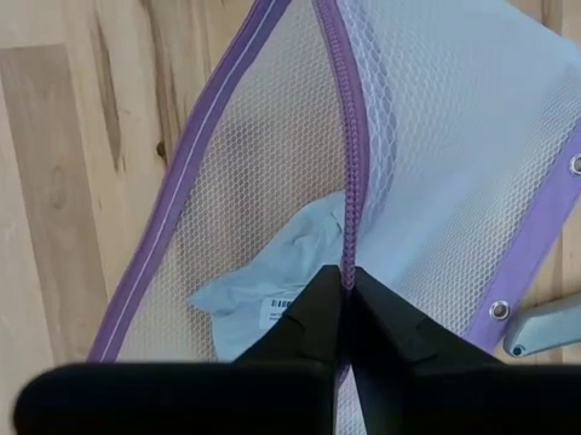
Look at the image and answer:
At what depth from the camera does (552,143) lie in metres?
0.230

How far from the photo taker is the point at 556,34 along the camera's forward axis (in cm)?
23.2

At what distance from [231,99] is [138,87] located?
60 mm

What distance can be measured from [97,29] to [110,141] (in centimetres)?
6.9

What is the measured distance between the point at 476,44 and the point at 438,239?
0.391 ft

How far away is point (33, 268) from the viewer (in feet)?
0.870

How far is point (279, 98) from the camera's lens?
0.241 metres

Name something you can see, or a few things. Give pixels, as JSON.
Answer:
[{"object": "mesh bag", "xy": [442, 158]}, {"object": "pale packet", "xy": [274, 284]}]

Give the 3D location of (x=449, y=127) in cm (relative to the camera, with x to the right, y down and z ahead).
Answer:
(9.5, -5.4, 22.8)

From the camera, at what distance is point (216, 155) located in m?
0.246

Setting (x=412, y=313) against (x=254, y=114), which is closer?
(x=412, y=313)

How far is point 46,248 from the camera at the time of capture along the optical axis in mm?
263

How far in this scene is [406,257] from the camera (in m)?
0.235

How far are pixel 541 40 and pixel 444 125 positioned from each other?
3.16 inches

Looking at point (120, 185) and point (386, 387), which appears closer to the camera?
point (386, 387)

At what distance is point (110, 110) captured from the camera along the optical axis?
25.0cm

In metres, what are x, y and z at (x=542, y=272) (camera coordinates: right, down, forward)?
(0.171, 0.037, 0.256)
